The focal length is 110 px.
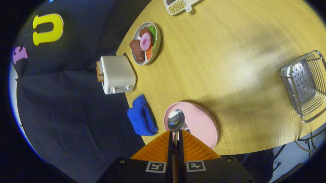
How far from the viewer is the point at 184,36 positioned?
303 mm

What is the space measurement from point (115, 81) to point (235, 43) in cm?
47.4

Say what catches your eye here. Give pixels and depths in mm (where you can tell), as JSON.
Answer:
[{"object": "wooden worktop", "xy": [230, 55], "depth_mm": 214}, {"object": "pink plate", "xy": [199, 121], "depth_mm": 299}, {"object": "wire cutlery holder", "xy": [309, 84]}, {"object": "spoon", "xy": [176, 121]}, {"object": "crumpled blue cloth", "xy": [141, 117], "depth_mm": 452}, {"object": "white toaster", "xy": [117, 74], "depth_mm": 491}]

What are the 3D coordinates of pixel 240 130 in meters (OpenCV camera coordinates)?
(0.185, 0.114, 0.216)

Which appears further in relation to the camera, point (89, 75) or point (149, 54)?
point (89, 75)

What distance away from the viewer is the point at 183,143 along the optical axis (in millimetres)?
107

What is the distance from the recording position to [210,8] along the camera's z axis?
0.212m

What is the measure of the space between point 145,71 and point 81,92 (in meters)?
0.758

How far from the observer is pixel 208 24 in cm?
23.3

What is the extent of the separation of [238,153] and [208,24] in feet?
1.379

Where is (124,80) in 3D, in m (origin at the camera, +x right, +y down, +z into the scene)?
(-0.179, -0.056, 0.505)

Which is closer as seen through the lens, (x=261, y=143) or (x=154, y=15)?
(x=261, y=143)

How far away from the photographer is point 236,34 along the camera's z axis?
0.616 feet

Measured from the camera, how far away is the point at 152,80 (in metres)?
0.451

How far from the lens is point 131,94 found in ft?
2.042

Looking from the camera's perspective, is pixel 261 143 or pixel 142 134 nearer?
pixel 261 143

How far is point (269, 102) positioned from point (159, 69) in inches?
14.40

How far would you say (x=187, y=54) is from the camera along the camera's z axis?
30.7cm
